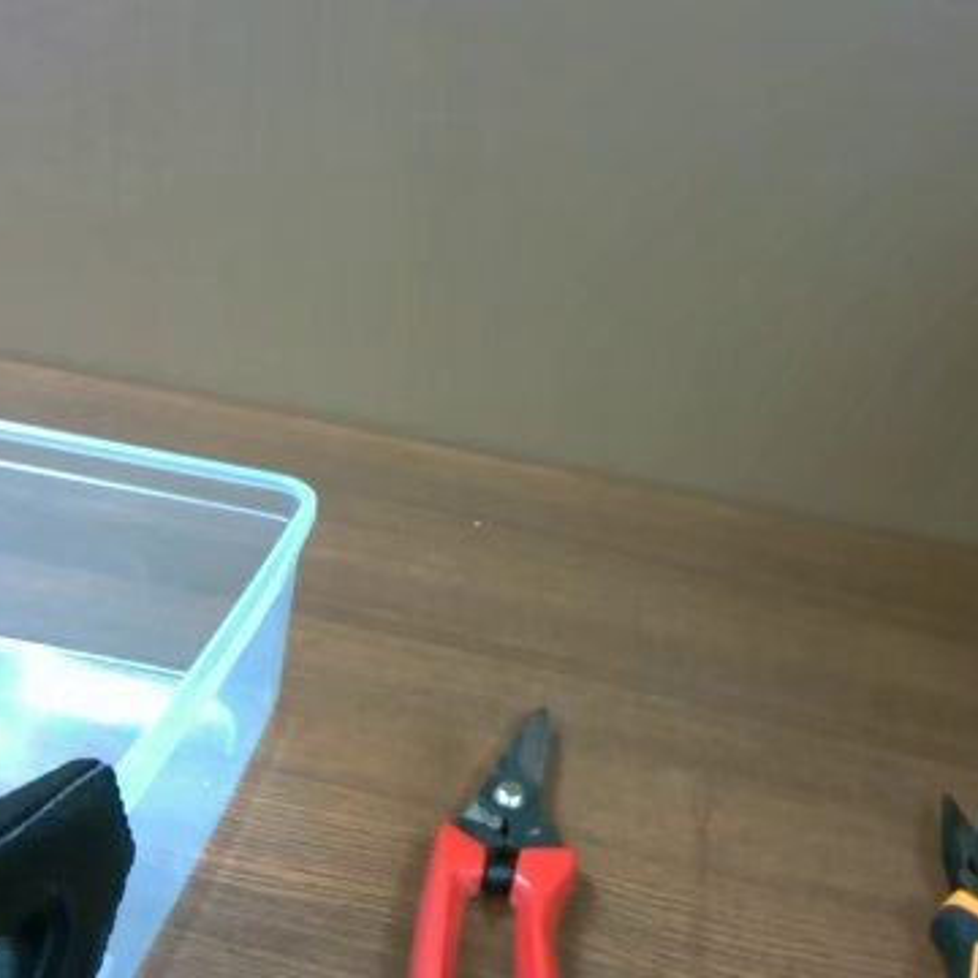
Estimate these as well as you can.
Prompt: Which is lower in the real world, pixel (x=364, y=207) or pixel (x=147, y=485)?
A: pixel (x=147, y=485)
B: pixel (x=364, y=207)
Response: A

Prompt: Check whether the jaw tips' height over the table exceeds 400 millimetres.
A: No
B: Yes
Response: A

